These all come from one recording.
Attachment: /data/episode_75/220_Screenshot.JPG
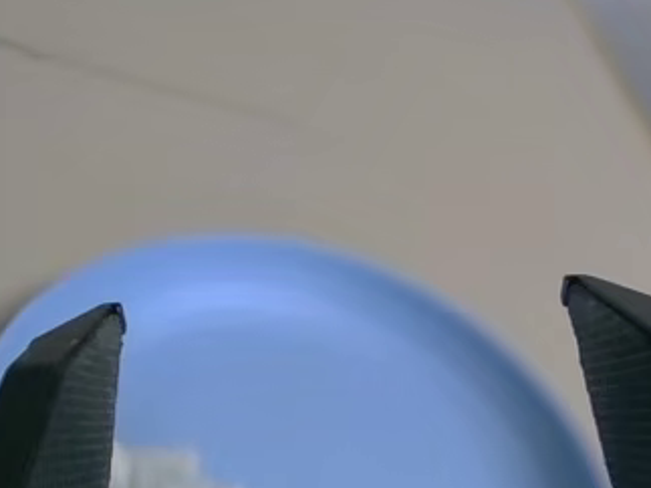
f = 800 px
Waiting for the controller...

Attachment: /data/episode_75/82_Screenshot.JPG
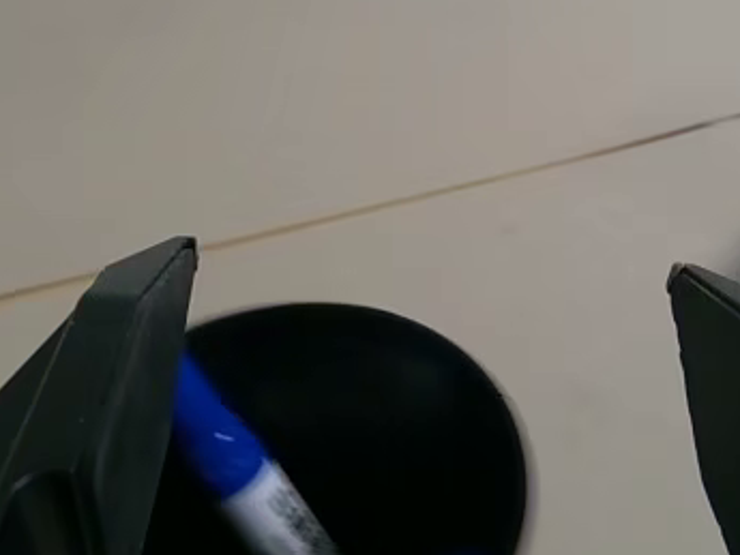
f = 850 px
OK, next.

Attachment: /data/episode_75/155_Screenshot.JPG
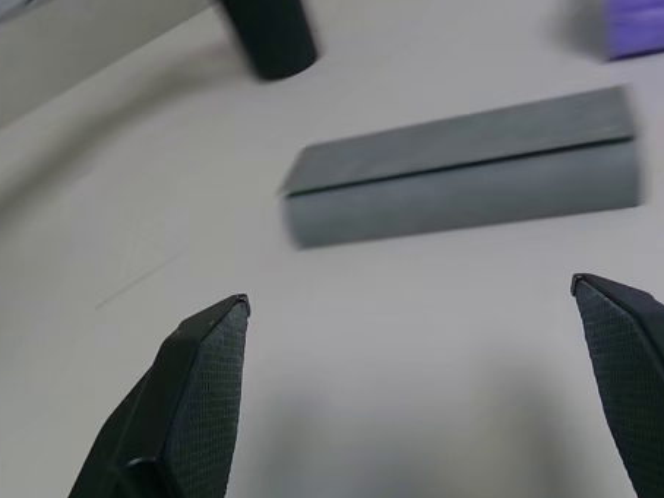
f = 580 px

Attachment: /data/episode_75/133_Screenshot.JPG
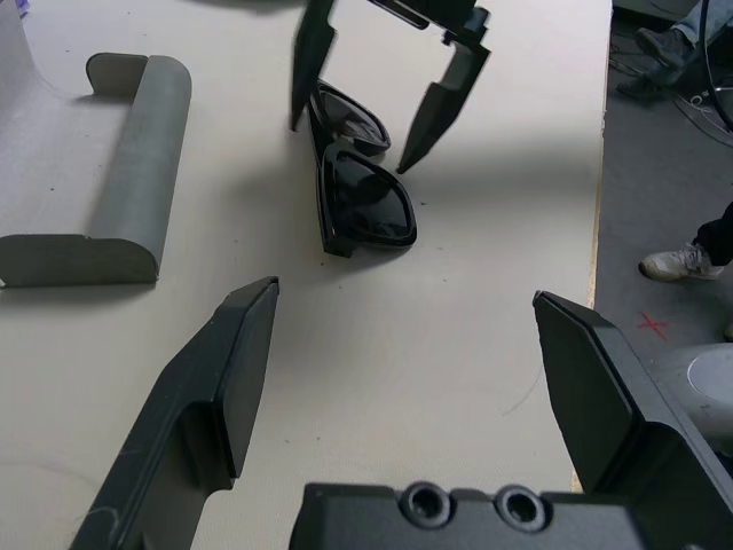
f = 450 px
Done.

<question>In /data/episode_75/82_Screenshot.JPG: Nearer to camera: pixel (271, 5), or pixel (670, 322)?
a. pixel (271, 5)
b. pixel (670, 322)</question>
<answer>b</answer>
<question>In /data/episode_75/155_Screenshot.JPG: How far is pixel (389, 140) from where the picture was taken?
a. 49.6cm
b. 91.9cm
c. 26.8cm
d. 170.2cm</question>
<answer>c</answer>
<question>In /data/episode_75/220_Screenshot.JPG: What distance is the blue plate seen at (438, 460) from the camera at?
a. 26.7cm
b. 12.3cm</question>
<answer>a</answer>
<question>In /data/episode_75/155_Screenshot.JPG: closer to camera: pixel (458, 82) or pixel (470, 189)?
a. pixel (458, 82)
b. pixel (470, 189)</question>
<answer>b</answer>
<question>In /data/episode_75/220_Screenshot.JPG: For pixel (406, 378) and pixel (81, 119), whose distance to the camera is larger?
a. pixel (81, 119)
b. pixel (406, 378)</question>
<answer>a</answer>
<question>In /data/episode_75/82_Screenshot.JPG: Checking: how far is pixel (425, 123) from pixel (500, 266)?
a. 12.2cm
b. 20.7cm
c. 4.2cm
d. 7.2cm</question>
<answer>a</answer>
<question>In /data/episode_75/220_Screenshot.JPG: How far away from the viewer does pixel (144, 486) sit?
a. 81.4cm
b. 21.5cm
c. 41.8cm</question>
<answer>b</answer>
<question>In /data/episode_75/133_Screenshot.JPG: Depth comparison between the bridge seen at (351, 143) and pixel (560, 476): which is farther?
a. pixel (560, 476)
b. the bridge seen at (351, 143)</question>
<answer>b</answer>
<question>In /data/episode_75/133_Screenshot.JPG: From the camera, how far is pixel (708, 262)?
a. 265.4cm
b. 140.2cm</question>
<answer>b</answer>
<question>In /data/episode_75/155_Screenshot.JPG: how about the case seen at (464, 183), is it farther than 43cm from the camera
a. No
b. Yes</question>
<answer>a</answer>
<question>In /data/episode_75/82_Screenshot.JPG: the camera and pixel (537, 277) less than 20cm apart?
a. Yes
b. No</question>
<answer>b</answer>
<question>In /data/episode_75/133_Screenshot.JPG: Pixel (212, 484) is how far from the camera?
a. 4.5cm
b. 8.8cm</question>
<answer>b</answer>
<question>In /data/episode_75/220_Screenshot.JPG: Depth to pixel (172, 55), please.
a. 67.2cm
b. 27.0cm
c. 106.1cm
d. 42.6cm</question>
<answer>d</answer>
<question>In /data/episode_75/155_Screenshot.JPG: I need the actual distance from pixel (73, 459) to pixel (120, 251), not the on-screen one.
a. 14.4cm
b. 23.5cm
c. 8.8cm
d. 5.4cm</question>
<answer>a</answer>
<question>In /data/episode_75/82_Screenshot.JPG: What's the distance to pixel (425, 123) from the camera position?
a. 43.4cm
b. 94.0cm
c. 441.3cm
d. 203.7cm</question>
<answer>a</answer>
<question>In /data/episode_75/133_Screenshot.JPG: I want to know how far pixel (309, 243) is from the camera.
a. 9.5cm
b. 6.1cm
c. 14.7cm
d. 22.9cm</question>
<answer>d</answer>
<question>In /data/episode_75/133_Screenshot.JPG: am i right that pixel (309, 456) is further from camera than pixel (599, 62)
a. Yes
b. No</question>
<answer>b</answer>
